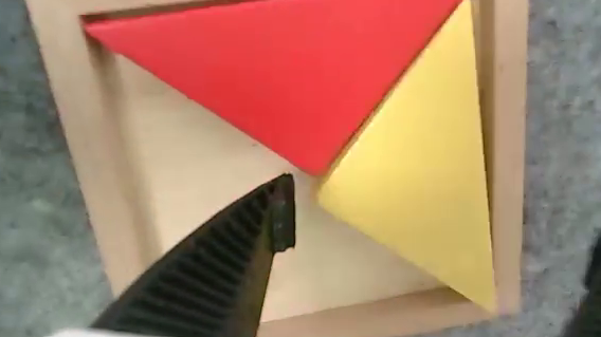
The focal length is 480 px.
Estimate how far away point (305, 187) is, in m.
0.141
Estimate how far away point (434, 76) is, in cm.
12.7
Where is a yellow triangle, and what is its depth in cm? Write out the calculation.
Pixel: (418, 179)
Opposite edges: (334, 166), (483, 153)
Size in pixels = sqrt((483 - 334)^2 + (166 - 153)^2) = 150 px
Physical size: about 4.3 cm
Depth = focal length * physical size / size in pixels = 480 * 4.3 / 150 = 13.8 cm
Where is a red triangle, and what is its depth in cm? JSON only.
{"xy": [292, 68], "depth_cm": 12.0}
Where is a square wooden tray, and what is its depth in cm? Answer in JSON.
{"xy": [85, 137], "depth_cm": 11.8}
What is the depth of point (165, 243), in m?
0.139
